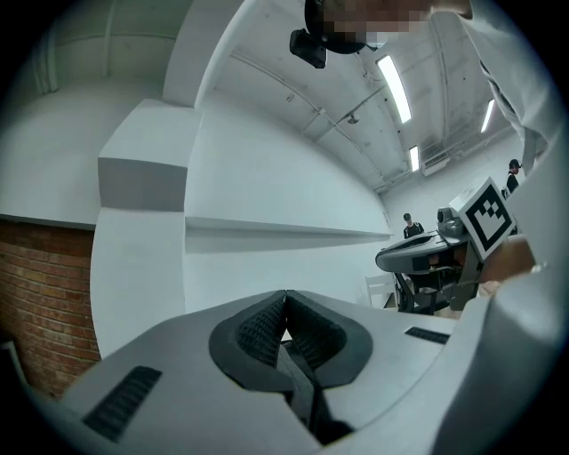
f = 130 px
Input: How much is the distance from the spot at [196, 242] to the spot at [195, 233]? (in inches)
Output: 2.2
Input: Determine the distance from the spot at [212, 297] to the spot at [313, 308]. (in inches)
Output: 32.6
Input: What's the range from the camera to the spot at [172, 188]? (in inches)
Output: 20.0
